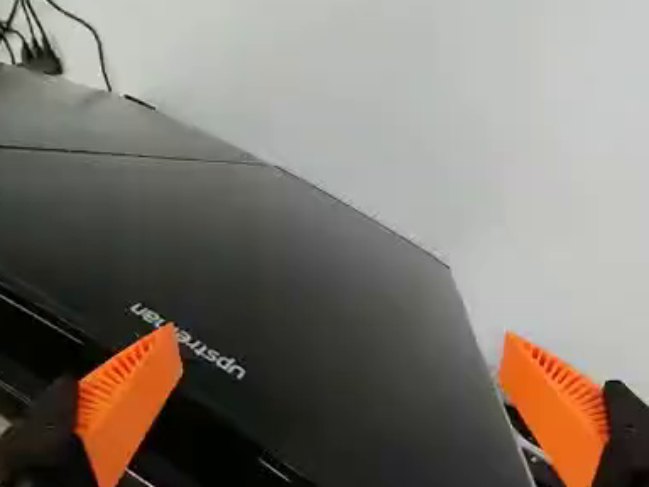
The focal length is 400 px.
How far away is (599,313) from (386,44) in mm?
737

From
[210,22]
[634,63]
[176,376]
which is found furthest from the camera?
[210,22]

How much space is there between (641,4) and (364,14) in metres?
0.539

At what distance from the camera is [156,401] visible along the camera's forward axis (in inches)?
6.24

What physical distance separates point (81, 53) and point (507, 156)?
103.9 cm

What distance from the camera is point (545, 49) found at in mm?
798

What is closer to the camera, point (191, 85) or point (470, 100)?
point (470, 100)

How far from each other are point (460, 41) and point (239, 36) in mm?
487

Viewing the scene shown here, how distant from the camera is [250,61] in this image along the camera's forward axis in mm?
937

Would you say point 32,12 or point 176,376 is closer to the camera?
point 176,376

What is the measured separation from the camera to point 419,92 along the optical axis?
2.836 feet

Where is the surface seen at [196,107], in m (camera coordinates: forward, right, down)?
(0.982, -0.301, -0.321)

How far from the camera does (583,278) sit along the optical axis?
0.838 metres

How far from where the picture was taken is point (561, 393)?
0.131 metres

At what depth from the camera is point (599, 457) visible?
0.358ft

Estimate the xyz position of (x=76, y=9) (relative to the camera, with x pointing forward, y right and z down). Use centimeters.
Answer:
(101.4, -59.9, -56.6)

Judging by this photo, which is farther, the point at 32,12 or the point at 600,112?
the point at 32,12

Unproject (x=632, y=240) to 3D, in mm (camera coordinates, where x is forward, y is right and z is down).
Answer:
(808, 641, -5)

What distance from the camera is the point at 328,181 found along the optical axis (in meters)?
0.936

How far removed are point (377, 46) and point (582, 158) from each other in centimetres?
48.7

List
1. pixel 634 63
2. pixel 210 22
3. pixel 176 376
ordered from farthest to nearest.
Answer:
pixel 210 22
pixel 634 63
pixel 176 376

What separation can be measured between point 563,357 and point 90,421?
974mm

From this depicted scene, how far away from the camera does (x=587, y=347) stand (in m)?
0.854
